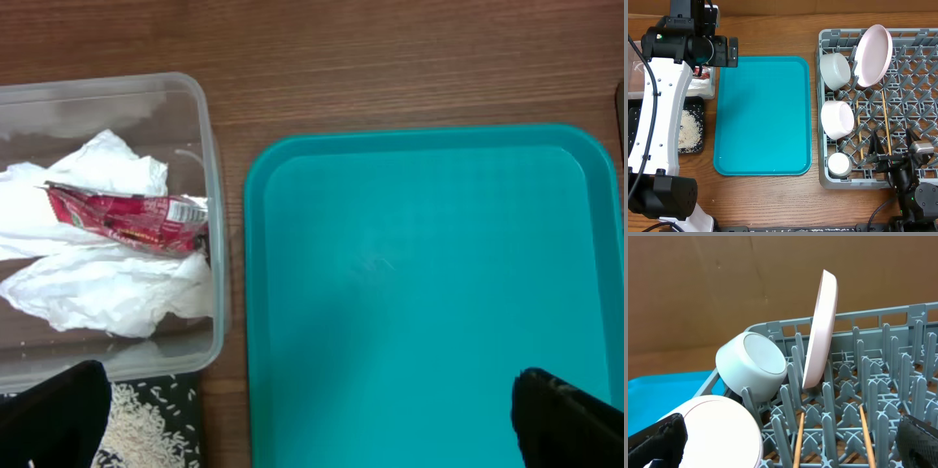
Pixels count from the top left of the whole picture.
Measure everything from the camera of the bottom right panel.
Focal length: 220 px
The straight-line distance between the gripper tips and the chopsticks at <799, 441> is 21.1 cm.
